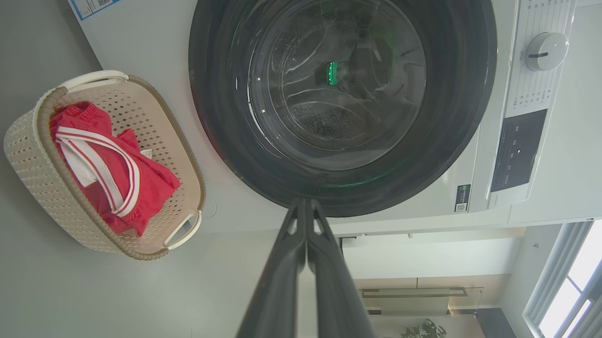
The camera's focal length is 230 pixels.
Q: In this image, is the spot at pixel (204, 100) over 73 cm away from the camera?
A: no
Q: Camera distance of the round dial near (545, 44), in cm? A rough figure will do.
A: 33
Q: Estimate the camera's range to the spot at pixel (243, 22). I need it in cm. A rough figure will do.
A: 35
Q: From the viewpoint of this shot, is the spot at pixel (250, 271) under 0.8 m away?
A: no
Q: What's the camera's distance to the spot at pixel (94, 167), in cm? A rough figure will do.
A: 34
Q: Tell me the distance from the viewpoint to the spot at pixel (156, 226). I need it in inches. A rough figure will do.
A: 18
